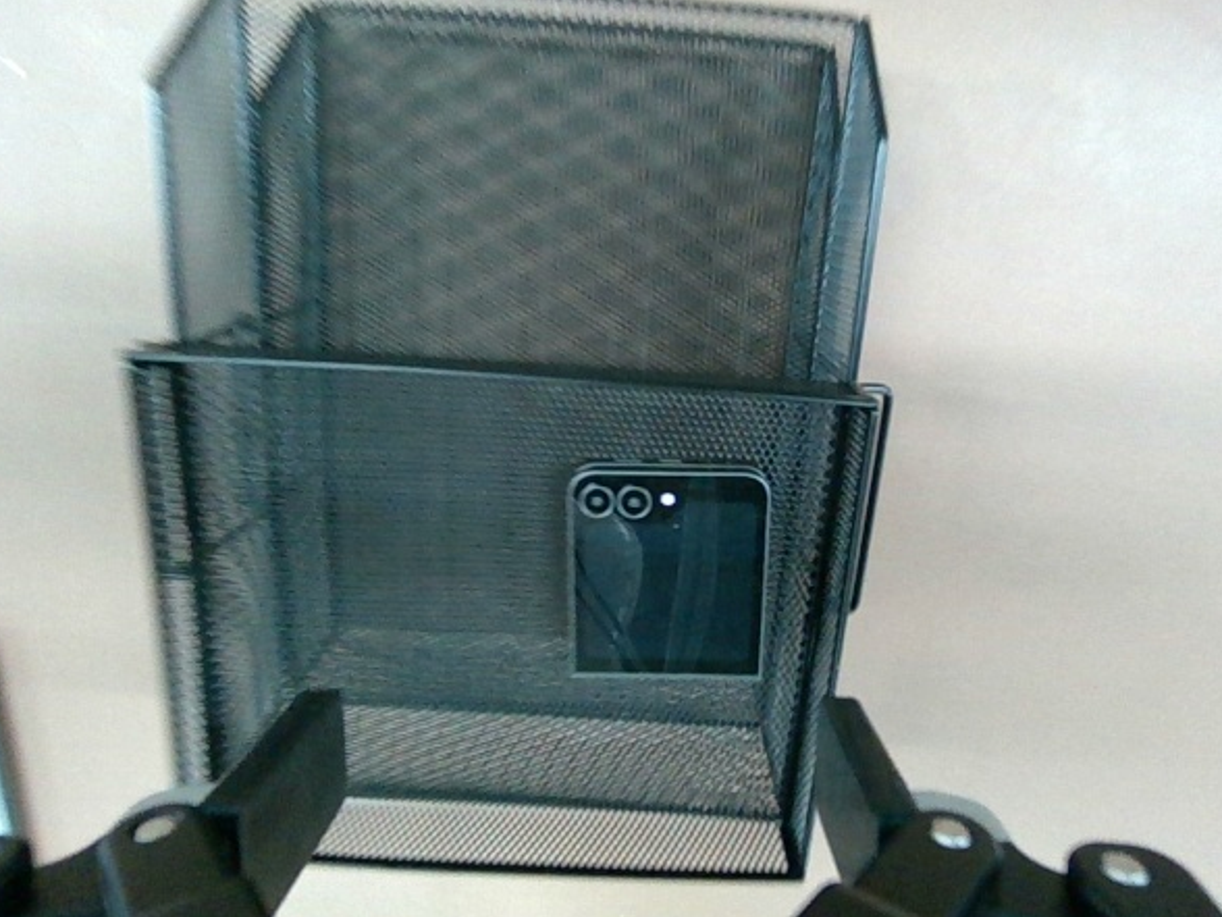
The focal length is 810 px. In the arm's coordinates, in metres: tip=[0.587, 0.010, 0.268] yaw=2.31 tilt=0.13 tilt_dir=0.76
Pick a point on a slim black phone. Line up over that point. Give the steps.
Slim black phone: at (670, 539)
Going straight down, the gripper lands at: (606, 504)
Error right in the image ≈ 0.023 m
Error up in the image ≈ -0.013 m
Image right, in the arm's axes = (cos(yaw), sin(yaw)) = (cos(2.31), sin(2.31)) = (-0.674, 0.739)
Image up, in the arm's axes = (-sin(yaw), cos(yaw)) = (-0.739, -0.674)
Move = error right × image right + error up × image up = 0.023 × (-0.674, 0.739) + (-0.013) × (-0.739, -0.674) = (-0.006, 0.026) m
Target = tip + move = (0.587, 0.010) + (-0.006, 0.026) = (0.581, 0.036) m
Length of the move = √((-0.006)² + 0.026²) = 0.027 m
Already lined up (within 0.02 m)? 0.027 ≥ 0.02, so no
